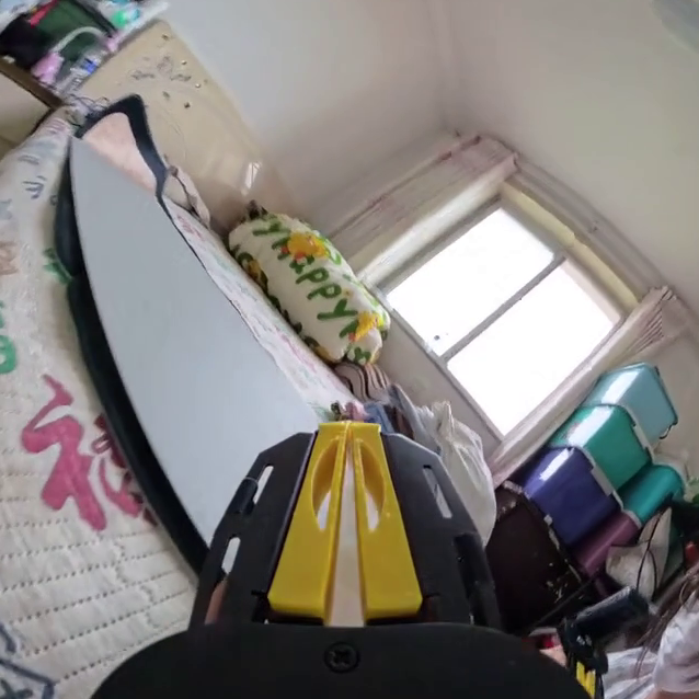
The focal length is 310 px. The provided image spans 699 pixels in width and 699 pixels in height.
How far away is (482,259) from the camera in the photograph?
8.187 feet

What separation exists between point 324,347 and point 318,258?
0.53 meters

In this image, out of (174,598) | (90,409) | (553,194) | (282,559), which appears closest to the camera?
(282,559)

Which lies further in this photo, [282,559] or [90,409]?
[90,409]

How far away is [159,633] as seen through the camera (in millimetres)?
90

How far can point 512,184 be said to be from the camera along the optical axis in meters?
2.46

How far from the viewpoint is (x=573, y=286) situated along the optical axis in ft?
7.25

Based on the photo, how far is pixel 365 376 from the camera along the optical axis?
178.2 centimetres

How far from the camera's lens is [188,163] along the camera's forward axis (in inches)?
63.42

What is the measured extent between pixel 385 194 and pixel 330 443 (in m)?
2.78

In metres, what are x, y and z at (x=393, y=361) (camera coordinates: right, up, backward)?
(0.308, -0.074, -2.131)

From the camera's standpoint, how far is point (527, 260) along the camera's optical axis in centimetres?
238.8

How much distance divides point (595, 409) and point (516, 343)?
33.91 inches

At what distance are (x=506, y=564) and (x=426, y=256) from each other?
7.651 ft

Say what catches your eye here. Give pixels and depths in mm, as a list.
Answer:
- patterned pillow (314,286): 1682 mm
- grey board (161,340): 324 mm

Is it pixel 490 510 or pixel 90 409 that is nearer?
pixel 90 409

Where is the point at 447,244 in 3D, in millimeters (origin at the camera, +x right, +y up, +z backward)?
(844, 941, -2594)

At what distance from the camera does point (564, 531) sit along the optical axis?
108.9cm
